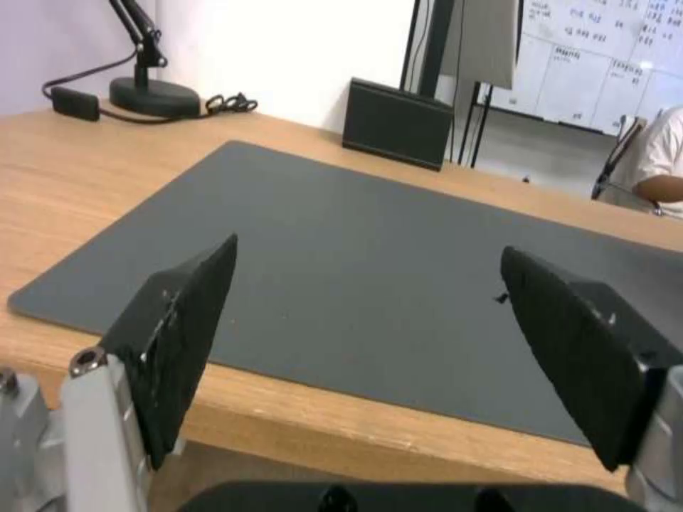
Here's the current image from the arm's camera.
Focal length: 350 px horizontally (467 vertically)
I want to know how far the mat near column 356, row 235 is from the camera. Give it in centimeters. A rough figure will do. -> Maybe 39 cm.
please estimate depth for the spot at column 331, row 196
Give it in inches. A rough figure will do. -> 18 in from the camera.
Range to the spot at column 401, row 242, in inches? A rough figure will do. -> That's 16 in.
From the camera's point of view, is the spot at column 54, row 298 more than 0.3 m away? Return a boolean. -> false
